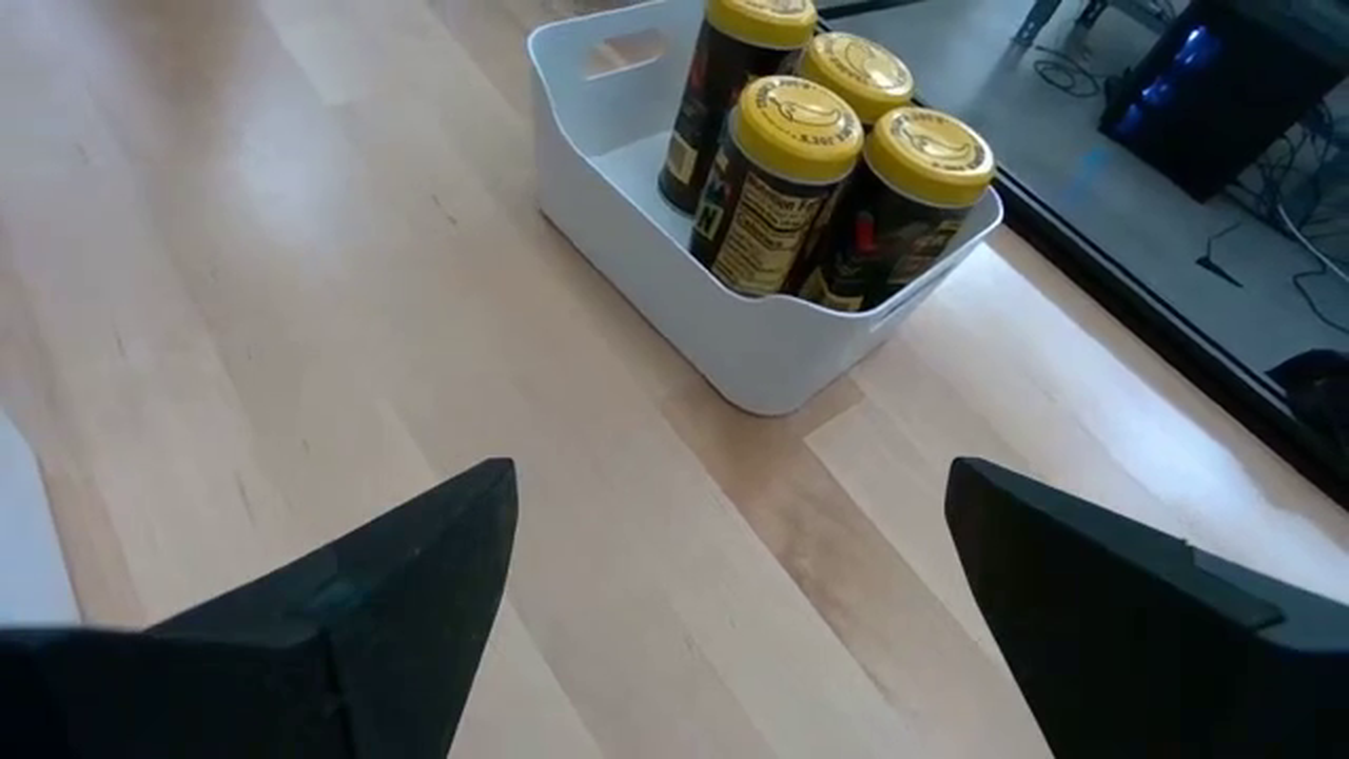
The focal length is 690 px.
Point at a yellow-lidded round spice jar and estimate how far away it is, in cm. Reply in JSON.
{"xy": [789, 150], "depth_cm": 24.0}
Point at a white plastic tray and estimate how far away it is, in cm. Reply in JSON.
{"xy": [770, 346], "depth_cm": 26.4}
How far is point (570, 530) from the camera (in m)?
0.254
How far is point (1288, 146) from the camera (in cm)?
238.2
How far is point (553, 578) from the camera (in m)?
0.242
